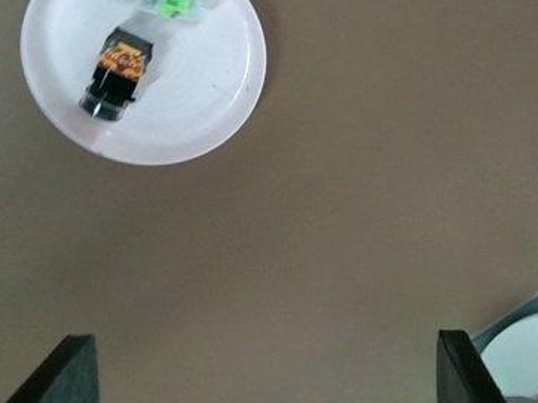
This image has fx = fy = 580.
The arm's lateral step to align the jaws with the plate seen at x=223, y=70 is 6.0cm to the left.
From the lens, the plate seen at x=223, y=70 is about 47.7cm away.
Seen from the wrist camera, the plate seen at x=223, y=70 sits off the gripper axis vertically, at 8.1cm up.
